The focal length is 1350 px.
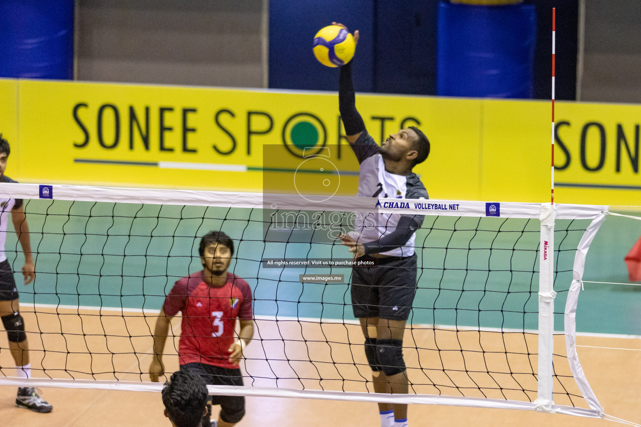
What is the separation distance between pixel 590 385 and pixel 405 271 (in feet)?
8.53

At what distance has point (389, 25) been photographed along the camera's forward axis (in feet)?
85.5

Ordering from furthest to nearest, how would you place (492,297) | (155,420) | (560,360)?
(492,297), (560,360), (155,420)

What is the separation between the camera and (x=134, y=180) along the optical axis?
21.3 m

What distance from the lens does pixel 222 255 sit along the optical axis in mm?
7984

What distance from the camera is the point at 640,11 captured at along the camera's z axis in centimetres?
2391

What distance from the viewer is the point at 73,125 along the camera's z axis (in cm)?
2136

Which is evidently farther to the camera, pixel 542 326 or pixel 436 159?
pixel 436 159

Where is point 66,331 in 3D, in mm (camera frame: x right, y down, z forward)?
(-2214, 1030, 11734)

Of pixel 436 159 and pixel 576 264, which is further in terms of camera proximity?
pixel 436 159

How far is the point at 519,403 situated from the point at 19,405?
3.58 metres

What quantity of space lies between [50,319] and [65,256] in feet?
13.3

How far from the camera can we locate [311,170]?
2114cm

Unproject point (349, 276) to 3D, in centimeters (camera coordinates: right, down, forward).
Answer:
(33, 72, 1538)

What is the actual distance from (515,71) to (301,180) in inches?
149

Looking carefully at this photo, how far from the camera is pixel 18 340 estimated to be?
29.6 ft

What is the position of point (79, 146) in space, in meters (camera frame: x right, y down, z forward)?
(-3.83, -1.07, 21.41)

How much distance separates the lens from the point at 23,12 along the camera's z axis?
2205 centimetres

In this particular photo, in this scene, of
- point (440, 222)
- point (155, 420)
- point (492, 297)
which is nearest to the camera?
point (155, 420)

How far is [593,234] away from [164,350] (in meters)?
4.68

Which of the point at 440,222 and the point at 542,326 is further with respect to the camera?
the point at 440,222

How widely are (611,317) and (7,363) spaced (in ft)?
19.1

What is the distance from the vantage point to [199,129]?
2122 cm
